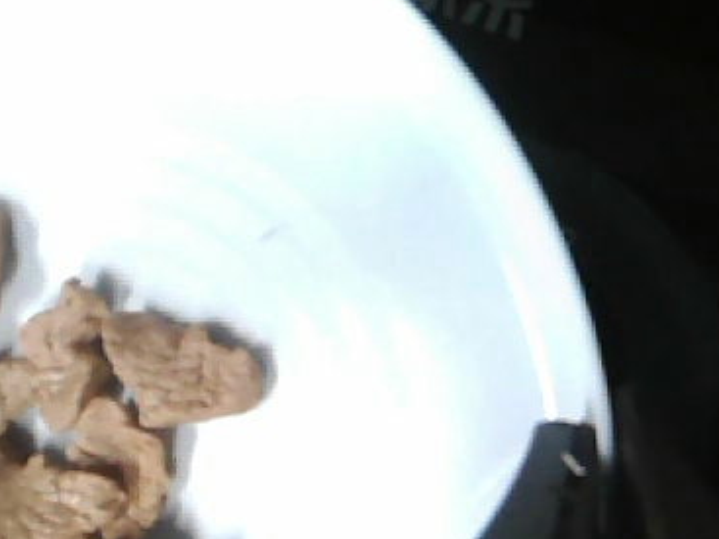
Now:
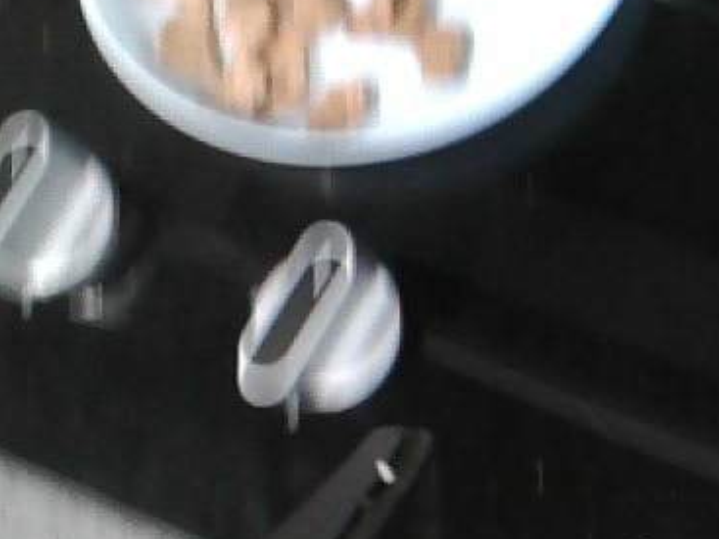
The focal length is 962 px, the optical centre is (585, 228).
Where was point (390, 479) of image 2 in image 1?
on the gripper
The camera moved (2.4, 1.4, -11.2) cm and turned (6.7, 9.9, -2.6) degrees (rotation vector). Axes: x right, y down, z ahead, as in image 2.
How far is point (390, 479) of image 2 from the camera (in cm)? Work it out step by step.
Match in image 1: it moves with the camera, so can't triangulate
Depth by eye ≈ 9.8 cm
